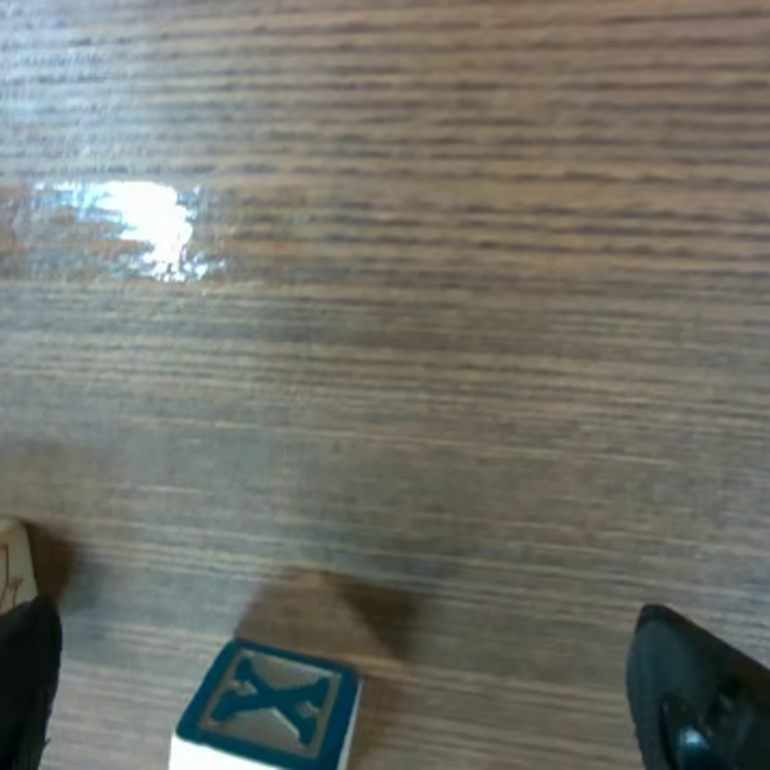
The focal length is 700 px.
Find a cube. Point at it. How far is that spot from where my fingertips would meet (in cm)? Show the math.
Where the fingertips would meet: pixel (342, 637), depth ≈ 9.5 cm
Cube: pixel (268, 717), depth ≈ 12.7 cm
Ahead = object depth - fingertip depth = 12.7 - 9.5 = 3.2 cm
Right of the fingertips ≈ -1.4 cm
Down from the fingertips ≈ 2.6 cm
Total distance = sqrt(ahead^2 + right^2 + down^2) = sqrt(3.2^2 + (-1.4)^2 + 2.6^2) = 4.4 cm
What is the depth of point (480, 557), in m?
0.13
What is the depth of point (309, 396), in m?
0.13
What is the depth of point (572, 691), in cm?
13.4
